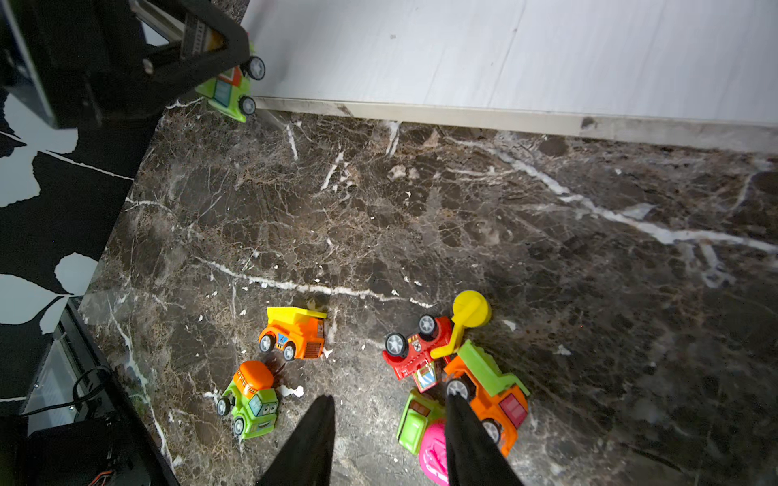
### To slide the green truck at (227, 90) until it touches the red vehicle at (415, 349), which way, left or right, must the green truck at (227, 90) be pushed as seen in the image?
Right

### If the image centre were the origin and the x-axis pointed right, would the green mixer at (250, 399)'s x value be negative or positive?
Negative

